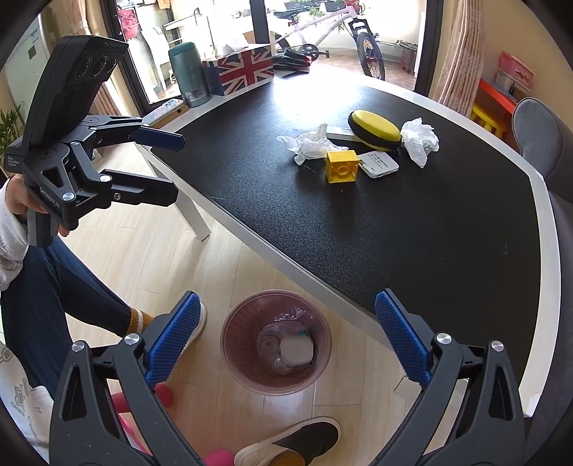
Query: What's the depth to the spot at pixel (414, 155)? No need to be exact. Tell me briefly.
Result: About 0.23 meters.
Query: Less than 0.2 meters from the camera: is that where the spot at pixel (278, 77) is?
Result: no
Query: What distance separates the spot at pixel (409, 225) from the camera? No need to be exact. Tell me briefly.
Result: I'd say 0.20 meters.
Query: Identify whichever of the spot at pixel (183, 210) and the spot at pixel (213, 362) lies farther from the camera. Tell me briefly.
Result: The spot at pixel (183, 210), by depth.
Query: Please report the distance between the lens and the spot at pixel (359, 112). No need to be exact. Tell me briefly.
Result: 0.25 meters or so.
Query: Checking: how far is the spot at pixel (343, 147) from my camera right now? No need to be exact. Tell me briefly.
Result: Approximately 0.27 meters.
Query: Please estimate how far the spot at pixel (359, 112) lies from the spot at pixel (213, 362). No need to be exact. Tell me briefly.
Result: My estimate is 0.67 meters.
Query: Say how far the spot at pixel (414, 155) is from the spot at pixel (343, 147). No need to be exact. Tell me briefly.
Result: 0.09 meters or so.
